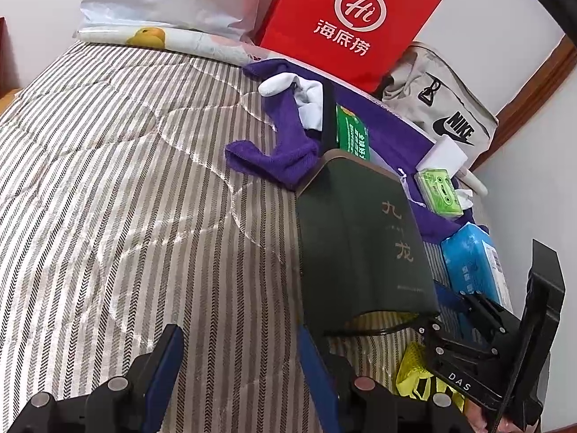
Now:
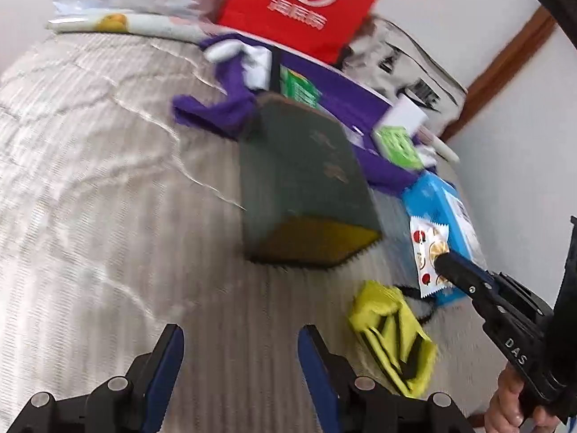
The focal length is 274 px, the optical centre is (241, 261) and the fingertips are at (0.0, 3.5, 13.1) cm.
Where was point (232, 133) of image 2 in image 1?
[291, 185]
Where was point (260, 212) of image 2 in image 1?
[328, 290]
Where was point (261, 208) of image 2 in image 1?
[329, 285]
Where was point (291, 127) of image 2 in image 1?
[360, 194]
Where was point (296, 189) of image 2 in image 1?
[366, 269]
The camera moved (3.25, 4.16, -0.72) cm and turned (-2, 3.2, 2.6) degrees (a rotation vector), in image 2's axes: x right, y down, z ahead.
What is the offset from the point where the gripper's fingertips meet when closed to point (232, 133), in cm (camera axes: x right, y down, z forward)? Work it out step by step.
Match in image 1: (291, 185)
Lens distortion: too large to triangulate
Depth ≈ 22.3 cm
Right of the camera ≈ -0.7 cm
Down from the camera ≈ -11.2 cm
From the fingertips = (right, down, depth) − fingertips = (-0.7, -11.2, 22.3) − (0.0, 3.5, 13.1) = (-0.7, -14.7, 9.2) cm
Is that point where the fingertips would close? no
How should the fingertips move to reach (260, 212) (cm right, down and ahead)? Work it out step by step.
Match in image 1: (328, 290)
Lens distortion: small
With the camera's turn undone = (328, 290) rotated by (2, -3.2, -2.6) degrees = (312, 276)
Parallax in y = 276 − 212 = 64 px
Pixels from centre = 276 − 261 = 15 px
Depth = (focal length × move down − pixels from centre × move ahead) / parallax = (274 × 4.16 − 15 × (-0.72)) / 64 = (1139.84 − (-10.8)) / 64 = 1150.64 / 64 = 18.0 cm
Right of the camera = (x − centre x) × depth / focal length = (260 − 241) × 18.0 / 274 = 1.2 cm
Down from the camera = (y − centre y) × depth / focal length = (212 − 261) × 18.0 / 274 = -3.2 cm
From the fingertips = (right, down, depth) − fingertips = (1.2, -3.2, 18.0) − (0.0, 3.5, 13.1) = (1.2, -6.7, 4.9) cm
Is that point where the fingertips would close? no
